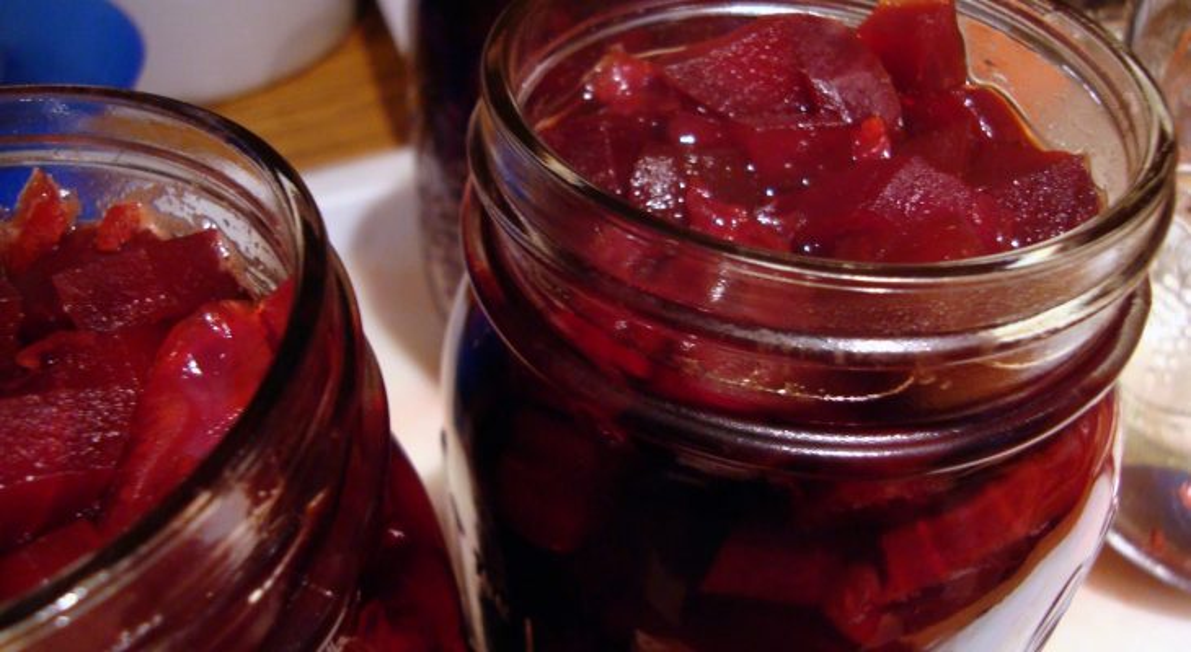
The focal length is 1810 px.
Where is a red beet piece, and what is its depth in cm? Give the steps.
Position in the image: (787, 74)
Edge pixels: (661, 64), (891, 83)
Size in the image = √((891 - 661)² + (83 - 64)²) = 231 px
True size ≈ 2.6 cm
Distance from the camera = focal length · true size / size in the image = 1810 · 2.6 / 231 = 20.4 cm
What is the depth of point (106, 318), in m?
0.182
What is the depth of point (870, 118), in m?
0.201
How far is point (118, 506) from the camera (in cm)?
16.6
